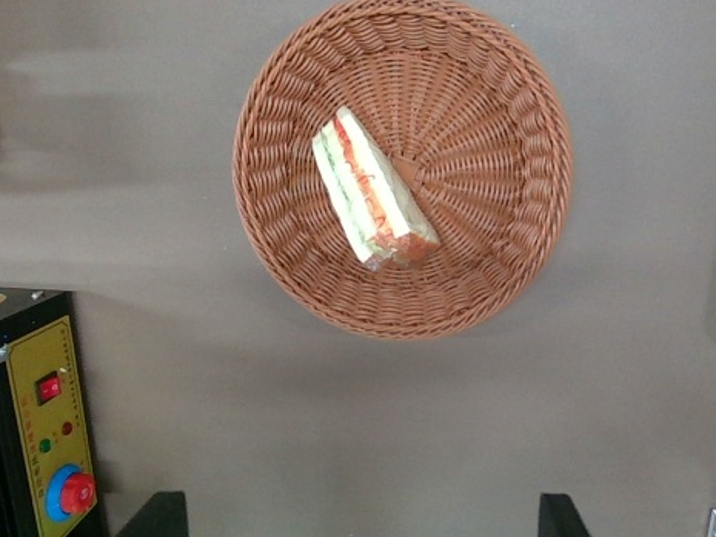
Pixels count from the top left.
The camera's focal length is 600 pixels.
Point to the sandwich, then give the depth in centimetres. (x=370, y=196), 48 centimeters
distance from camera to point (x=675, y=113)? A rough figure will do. Looks like 52 centimeters.
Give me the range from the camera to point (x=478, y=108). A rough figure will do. The camera is 54 centimeters from point (x=478, y=108).
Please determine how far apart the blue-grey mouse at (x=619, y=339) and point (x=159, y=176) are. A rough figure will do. I can't see the blue-grey mouse here.
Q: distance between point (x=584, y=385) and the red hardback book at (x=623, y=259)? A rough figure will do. I can't see the red hardback book here.
